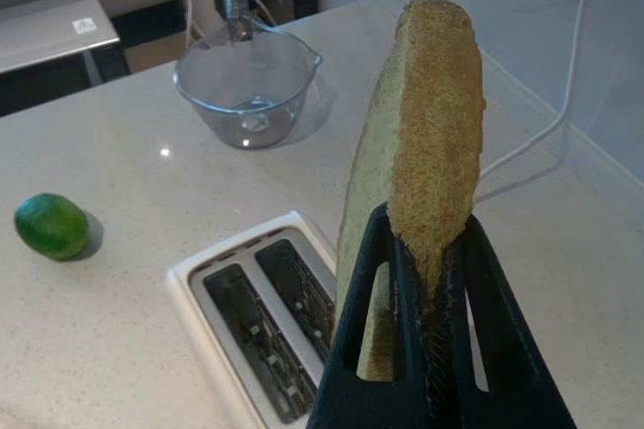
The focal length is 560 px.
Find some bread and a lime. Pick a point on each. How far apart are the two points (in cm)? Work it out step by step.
Bread: pixel (416, 163), depth ≈ 11.4 cm
Lime: pixel (50, 220), depth ≈ 56.5 cm
Offset across the image ≈ 33.2 cm
Depth offset = 56.5 - 11.4 = 45.1 cm
Total distance = √(offset across the image² + depth offset²) = √(33.2² + 45.1²) = 56.0 cm
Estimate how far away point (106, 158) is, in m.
0.69
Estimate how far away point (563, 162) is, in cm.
71.7
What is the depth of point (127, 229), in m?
0.63
